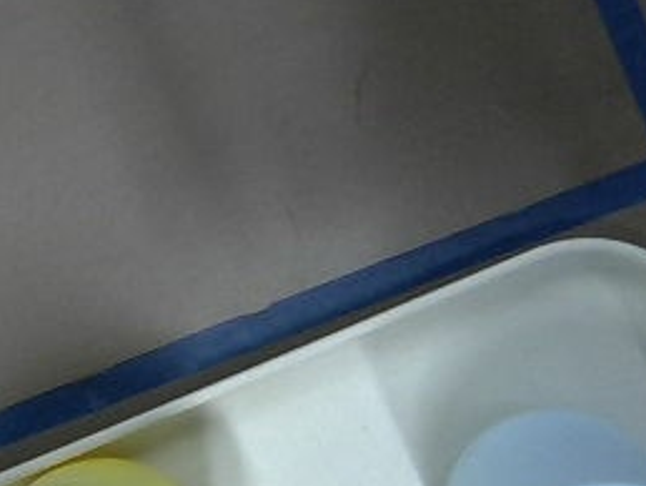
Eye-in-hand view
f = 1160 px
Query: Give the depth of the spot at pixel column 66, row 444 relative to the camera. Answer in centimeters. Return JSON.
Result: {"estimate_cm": 26.4}
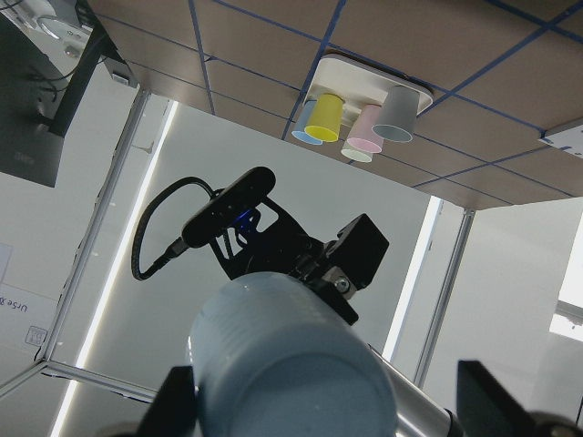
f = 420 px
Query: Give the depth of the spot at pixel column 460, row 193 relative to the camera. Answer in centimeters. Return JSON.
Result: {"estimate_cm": 134.8}
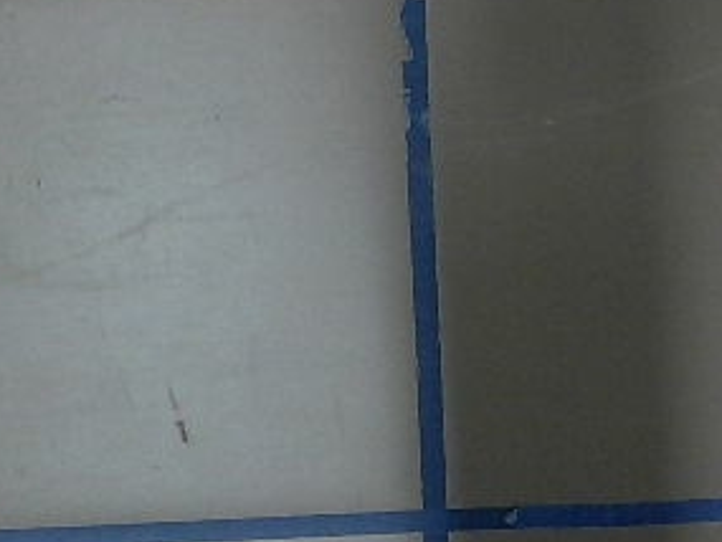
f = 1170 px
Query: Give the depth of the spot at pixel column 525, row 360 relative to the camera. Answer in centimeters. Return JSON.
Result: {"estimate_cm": 48.6}
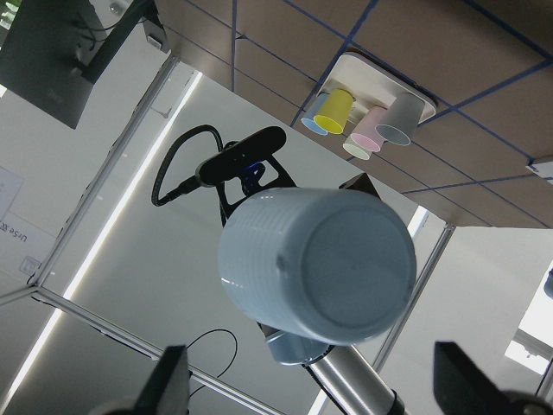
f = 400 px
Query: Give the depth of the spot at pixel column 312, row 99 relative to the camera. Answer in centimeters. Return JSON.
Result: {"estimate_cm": 110.1}
